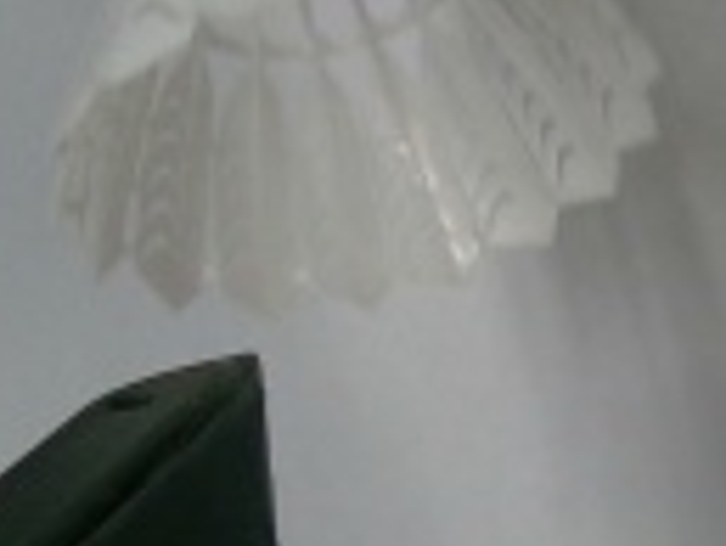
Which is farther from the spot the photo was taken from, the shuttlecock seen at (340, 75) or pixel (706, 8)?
Pixel (706, 8).
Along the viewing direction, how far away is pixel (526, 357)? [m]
0.233 meters.
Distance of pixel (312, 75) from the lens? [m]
0.142 meters.
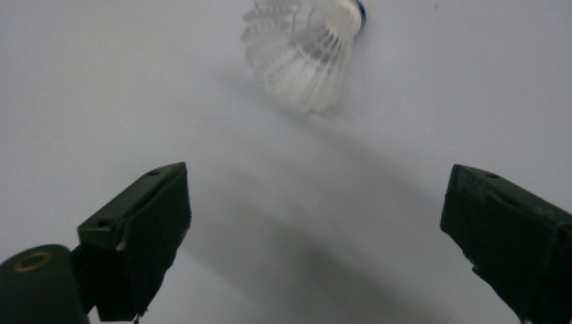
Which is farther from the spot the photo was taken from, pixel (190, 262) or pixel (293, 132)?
Pixel (293, 132).
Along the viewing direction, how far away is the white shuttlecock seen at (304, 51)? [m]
0.186 meters.
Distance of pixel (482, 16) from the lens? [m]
0.195 meters.
